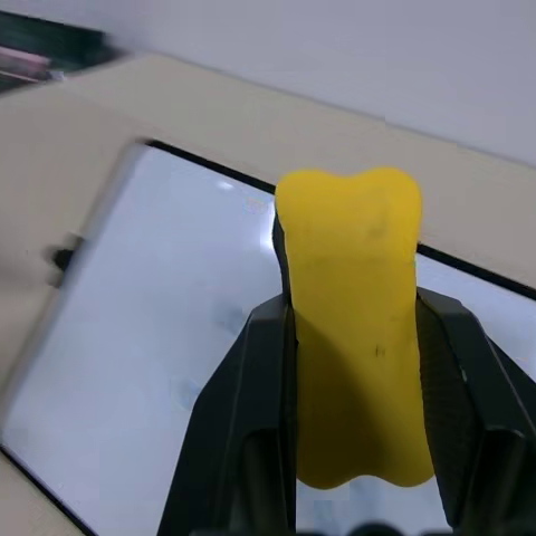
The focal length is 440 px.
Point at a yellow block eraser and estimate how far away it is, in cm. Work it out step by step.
Pixel: (354, 335)
Edge pixels: (347, 176), (360, 475)
Size in pixels = √((360 − 347)² + (475 − 176)²) = 299 px
True size ≈ 6.4 cm
Depth = focal length × true size / size in pixels = 440 × 6.4 / 299 = 9.4 cm
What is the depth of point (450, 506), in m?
0.072
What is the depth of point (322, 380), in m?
0.089
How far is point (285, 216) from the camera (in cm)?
9.6
